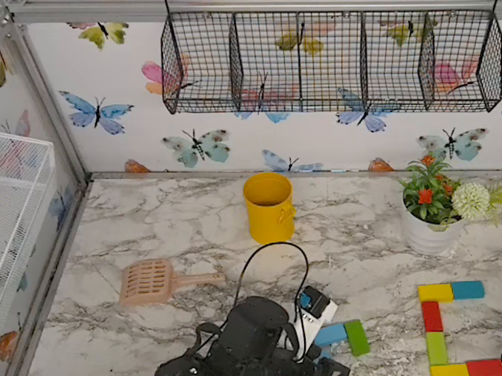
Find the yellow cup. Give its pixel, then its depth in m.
(269, 200), 1.043 m
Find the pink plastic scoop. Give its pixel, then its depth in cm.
(145, 282), 103.7 cm
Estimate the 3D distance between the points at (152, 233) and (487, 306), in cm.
67.0
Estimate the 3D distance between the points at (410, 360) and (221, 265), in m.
0.398
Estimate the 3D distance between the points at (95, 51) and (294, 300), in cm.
65.6
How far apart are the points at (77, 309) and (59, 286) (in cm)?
7.6
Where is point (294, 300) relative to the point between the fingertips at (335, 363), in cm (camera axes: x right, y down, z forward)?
-5.3, -10.6, -11.0
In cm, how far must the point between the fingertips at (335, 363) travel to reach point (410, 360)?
20.0
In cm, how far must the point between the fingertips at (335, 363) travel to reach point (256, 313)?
22.0
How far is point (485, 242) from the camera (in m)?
1.124
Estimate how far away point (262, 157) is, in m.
1.246
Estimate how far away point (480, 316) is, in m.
1.010
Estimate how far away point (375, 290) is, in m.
1.049
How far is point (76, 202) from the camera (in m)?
1.250
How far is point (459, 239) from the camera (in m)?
1.128
